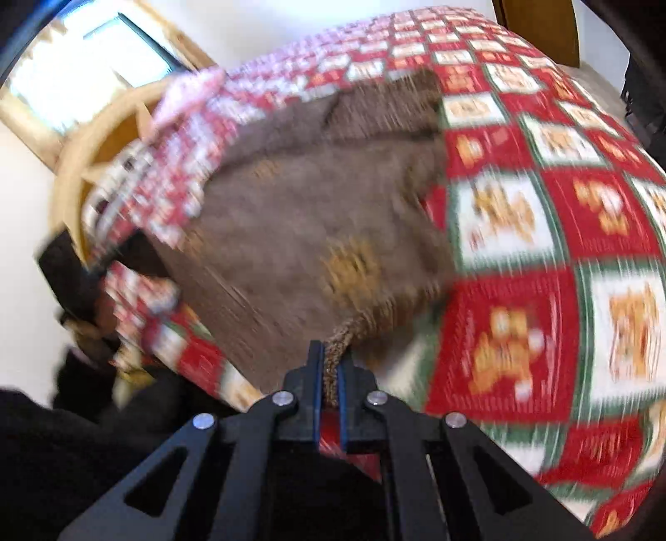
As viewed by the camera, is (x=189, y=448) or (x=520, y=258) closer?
(x=189, y=448)

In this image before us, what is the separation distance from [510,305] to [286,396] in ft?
0.50

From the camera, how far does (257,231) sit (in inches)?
9.24

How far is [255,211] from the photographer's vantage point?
0.815 ft

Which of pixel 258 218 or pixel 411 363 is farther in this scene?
pixel 258 218

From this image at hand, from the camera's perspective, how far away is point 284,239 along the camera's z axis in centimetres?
21.5

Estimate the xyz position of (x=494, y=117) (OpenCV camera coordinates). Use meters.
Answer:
(0.199, -0.194, 0.203)

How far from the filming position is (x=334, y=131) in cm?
24.5

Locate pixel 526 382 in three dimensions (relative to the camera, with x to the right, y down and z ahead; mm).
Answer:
(125, 62, 112)

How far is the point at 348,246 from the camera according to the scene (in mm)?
185

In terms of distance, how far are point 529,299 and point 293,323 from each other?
0.17 m

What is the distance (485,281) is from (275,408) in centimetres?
15.8

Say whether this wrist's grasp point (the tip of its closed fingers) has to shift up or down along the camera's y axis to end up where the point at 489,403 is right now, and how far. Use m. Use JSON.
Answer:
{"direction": "down", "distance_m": 0.038}

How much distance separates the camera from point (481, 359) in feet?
0.44

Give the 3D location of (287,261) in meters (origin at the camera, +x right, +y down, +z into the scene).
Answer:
(-0.032, -0.017, 0.204)

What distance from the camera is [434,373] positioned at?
146 millimetres

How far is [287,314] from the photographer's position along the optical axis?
186 mm

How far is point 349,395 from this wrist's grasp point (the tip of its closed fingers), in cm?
5.4

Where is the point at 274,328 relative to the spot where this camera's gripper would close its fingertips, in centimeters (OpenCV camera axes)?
(-4.0, -0.1, 5.7)

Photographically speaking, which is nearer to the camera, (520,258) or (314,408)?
(314,408)

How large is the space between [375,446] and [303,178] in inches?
9.15

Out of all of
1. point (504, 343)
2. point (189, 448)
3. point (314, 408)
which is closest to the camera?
point (189, 448)

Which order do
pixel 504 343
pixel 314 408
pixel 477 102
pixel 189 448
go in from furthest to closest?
pixel 477 102
pixel 504 343
pixel 314 408
pixel 189 448

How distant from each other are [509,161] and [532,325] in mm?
158

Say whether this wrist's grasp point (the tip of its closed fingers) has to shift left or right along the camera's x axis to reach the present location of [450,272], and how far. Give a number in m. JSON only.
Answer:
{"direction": "right", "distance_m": 0.078}

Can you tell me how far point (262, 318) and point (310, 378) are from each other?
11.9 cm

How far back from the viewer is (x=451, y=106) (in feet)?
0.78
